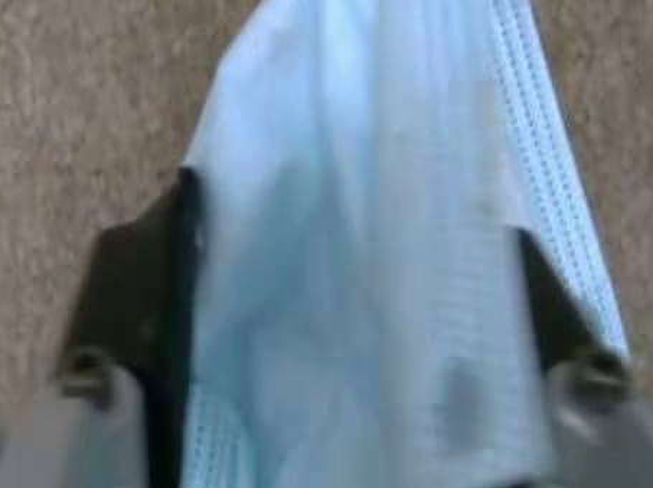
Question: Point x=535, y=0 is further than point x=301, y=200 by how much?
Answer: 21 mm

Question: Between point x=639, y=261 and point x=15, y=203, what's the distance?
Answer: 124 mm

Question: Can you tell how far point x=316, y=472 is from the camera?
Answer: 122 mm

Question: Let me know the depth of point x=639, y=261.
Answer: 147 mm

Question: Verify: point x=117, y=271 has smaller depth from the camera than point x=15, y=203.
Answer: yes

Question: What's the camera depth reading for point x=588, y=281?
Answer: 141 mm

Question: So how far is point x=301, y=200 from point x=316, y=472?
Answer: 36 mm

